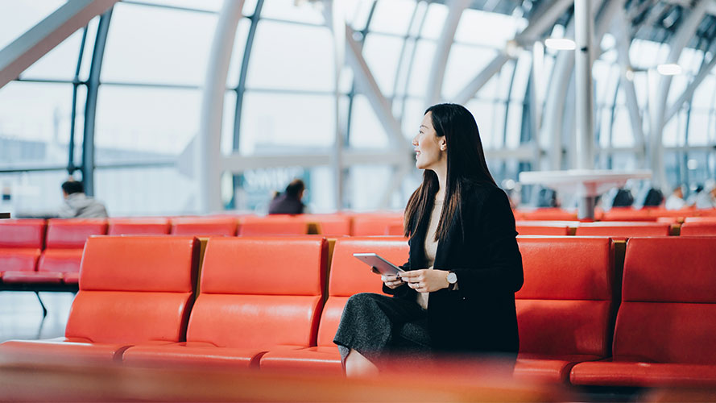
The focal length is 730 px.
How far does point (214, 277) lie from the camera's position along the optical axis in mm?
4059

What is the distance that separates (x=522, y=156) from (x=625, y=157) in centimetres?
897

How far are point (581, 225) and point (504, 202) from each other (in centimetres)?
215

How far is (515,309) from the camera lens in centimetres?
305

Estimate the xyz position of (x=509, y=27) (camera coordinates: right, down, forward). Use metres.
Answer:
(5.14, -5.89, 24.80)

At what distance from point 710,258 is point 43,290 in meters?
6.47

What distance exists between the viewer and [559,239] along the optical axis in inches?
139

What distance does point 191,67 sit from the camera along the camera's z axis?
16.7 meters

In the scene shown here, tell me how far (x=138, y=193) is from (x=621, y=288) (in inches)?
575

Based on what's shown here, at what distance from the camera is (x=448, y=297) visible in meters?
2.95

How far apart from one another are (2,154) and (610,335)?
13.7 metres

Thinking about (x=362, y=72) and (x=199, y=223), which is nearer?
(x=199, y=223)

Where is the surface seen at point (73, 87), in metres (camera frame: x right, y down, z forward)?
(-5.82, -2.33, 14.95)

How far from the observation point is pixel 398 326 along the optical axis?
9.78 feet

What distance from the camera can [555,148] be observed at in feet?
89.6

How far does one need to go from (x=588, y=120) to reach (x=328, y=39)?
406 inches

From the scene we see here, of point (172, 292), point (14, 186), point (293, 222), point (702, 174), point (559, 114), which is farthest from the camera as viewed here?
point (702, 174)

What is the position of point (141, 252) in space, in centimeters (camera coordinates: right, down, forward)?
(-125, 30, 421)

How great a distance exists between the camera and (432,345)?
2.93 metres

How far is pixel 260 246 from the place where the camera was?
4.05 meters

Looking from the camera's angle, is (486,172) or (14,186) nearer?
(486,172)

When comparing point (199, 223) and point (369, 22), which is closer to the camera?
point (199, 223)

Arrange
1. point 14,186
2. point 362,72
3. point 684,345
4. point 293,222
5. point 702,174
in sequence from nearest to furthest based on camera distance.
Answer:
point 684,345, point 293,222, point 14,186, point 362,72, point 702,174
